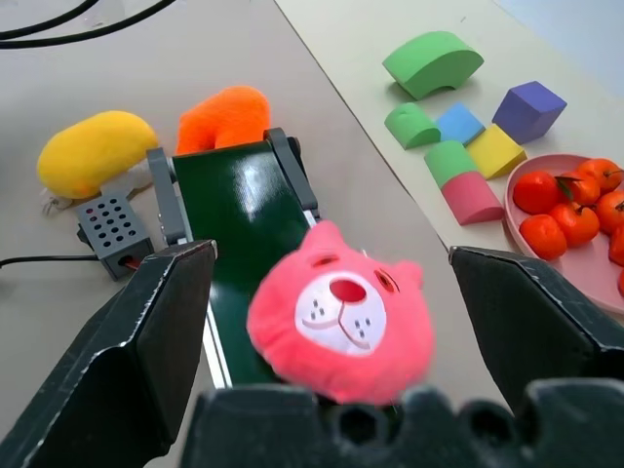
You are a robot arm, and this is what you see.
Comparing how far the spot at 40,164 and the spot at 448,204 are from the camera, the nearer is the spot at 40,164.
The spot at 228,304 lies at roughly 0.23m from the camera.
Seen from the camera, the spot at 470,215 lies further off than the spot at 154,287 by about 0.30m.
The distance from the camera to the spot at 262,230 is 0.28m.
